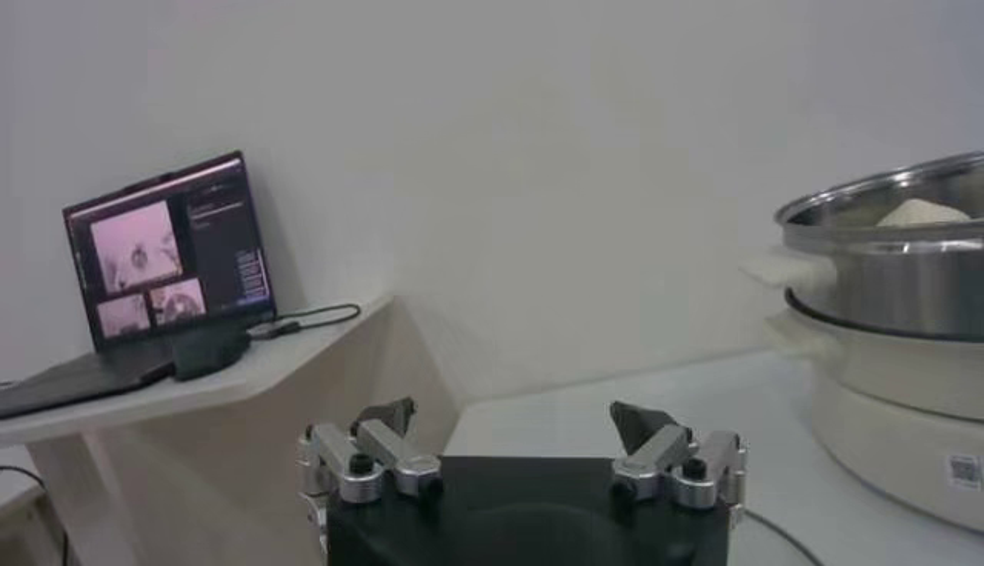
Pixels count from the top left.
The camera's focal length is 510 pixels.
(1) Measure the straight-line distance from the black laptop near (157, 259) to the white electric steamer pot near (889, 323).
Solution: The black laptop near (157, 259) and the white electric steamer pot near (889, 323) are 93.4 cm apart.
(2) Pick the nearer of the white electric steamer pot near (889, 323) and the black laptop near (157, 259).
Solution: For the white electric steamer pot near (889, 323) versus the black laptop near (157, 259), closer to the camera is the white electric steamer pot.
